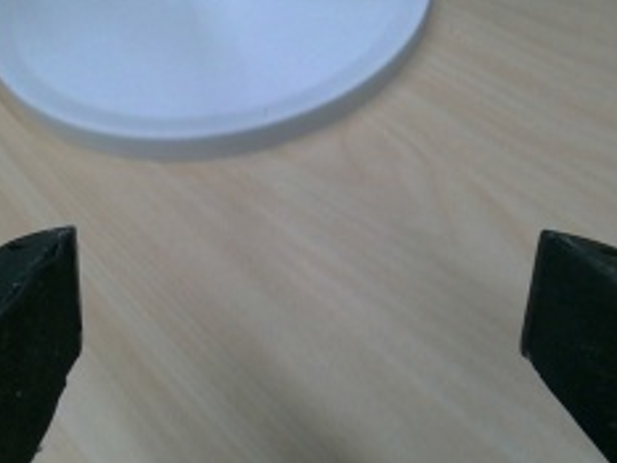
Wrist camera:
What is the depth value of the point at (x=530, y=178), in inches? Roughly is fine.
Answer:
Roughly 8 in.
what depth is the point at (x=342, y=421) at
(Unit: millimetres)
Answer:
165 mm, roughly.
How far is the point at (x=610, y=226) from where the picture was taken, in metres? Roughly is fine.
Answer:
Looks like 0.20 m.
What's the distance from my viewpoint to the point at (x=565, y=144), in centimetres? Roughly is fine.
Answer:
Somewhere near 22 cm.
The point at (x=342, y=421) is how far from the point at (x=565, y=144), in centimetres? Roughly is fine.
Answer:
roughly 13 cm
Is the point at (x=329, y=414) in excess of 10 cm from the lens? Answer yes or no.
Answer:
Yes
